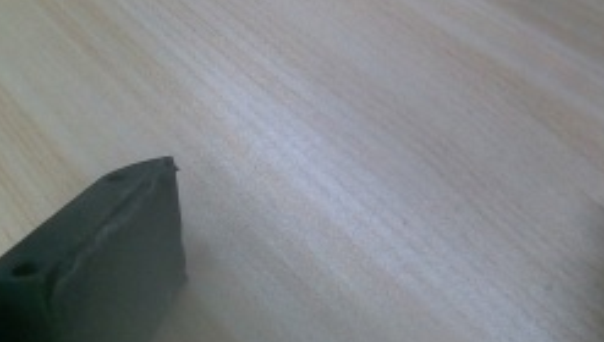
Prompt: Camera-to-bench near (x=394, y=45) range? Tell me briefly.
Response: About 0.125 meters.

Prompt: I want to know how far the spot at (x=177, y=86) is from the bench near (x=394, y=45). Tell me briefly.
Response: About 0.052 meters apart.

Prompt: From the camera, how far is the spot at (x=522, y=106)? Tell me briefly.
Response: About 0.114 meters.

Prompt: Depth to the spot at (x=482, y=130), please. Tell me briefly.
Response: It's 0.112 meters away.

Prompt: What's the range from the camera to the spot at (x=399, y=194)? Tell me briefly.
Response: It's roughly 0.108 meters from the lens.

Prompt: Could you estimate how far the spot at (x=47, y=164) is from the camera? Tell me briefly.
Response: Close to 0.120 meters.

